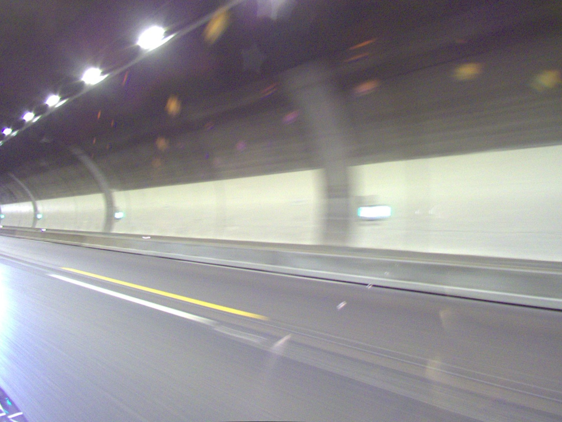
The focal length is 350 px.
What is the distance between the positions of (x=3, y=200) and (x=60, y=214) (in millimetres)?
22474

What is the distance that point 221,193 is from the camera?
17.8 m

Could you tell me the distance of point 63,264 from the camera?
1108 centimetres

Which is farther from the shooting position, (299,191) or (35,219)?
(35,219)

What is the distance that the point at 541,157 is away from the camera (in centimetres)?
969

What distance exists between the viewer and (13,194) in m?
41.8

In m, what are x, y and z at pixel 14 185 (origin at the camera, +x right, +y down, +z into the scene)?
(-30.21, -2.85, 38.39)

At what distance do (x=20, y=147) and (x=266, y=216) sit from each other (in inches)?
944

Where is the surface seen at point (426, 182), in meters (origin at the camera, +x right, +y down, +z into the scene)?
(4.70, -0.90, 11.57)

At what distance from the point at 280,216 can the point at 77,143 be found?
53.1ft

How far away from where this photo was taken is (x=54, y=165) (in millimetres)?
27908

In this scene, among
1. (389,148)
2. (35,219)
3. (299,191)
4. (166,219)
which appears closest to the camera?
(389,148)

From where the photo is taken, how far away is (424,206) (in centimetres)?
1169

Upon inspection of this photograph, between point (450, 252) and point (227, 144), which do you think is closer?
point (450, 252)

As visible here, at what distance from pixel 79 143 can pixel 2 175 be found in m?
23.4

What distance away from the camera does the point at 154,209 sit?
22001 millimetres

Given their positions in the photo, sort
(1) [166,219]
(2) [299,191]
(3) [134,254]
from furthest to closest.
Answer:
1. (1) [166,219]
2. (2) [299,191]
3. (3) [134,254]

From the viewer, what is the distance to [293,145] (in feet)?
46.0

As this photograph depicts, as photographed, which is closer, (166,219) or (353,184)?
(353,184)

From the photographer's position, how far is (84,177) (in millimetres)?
26584

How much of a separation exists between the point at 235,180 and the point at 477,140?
10225 millimetres

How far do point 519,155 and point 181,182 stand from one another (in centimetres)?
1554

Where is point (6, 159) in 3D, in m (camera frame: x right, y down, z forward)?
(-25.90, -4.71, 31.83)
